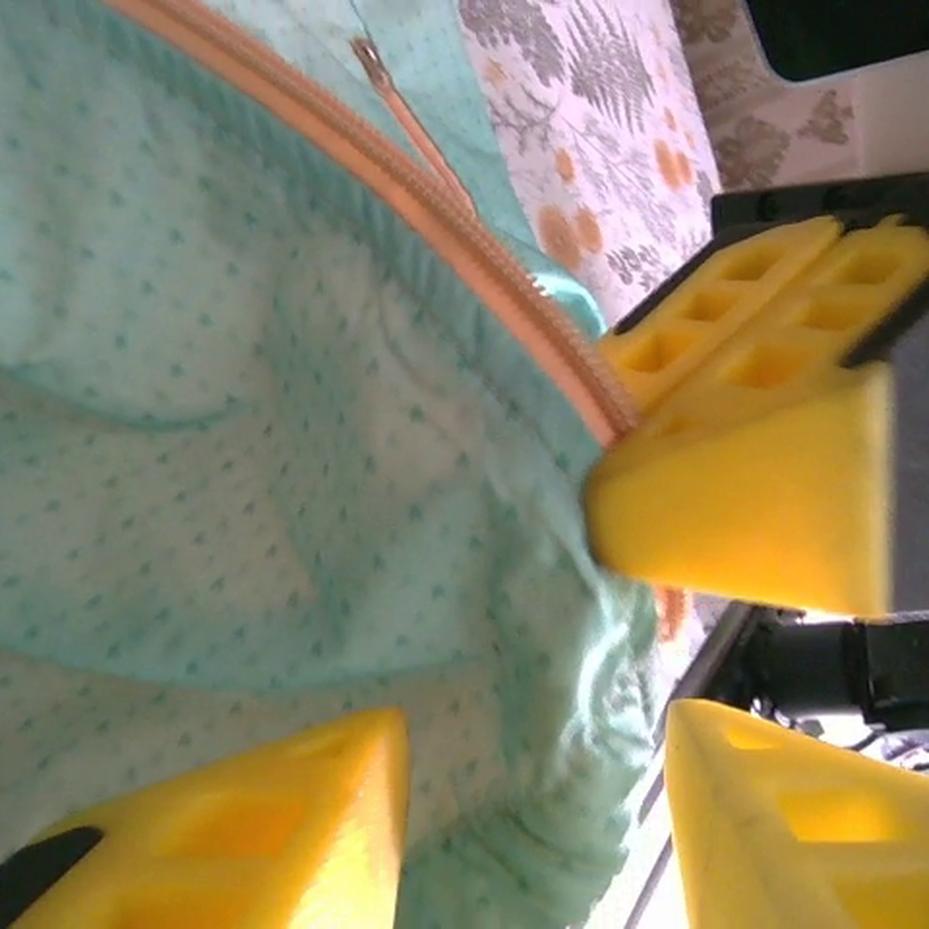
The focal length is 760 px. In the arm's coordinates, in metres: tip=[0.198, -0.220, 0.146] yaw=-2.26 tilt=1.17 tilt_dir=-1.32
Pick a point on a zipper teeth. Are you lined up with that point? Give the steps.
Zipper teeth: at (602, 401)
Going straight down, the gripper lands at: (53, 758)
Offset right in the picture ~ -0.005 m, after correcting for the viewing angle (in raw pixels, the point is right of the landing spot)
Offset up in the picture ~ 0.042 m
Picture right, in the arm's axes = (cos(yaw), sin(yaw)) = (cos(-2.26), sin(-2.26)) = (-0.636, -0.772)
Picture up, in the arm's axes = (-sin(yaw), cos(yaw)) = (0.772, -0.636)
Move = offset right * picture right + offset up * picture up = -0.005 * (-0.636, -0.772) + 0.042 * (0.772, -0.636) = (0.036, -0.023) m
Target = tip + move = (0.198, -0.220) + (0.036, -0.023) = (0.234, -0.243) m
Distance to move = sqrt(0.036**2 + (-0.023)**2) = 0.043 m
Lined up (within 0.02 m)? 0.043 >= 0.02, so no
